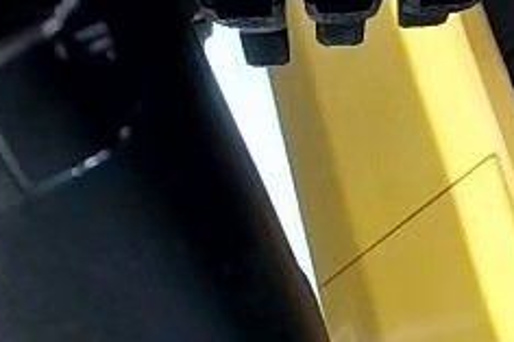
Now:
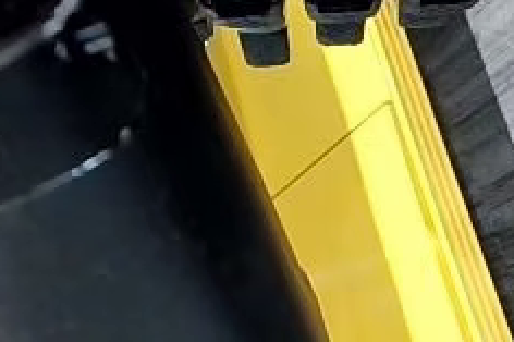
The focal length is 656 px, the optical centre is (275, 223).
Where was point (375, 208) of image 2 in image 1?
[477, 263]
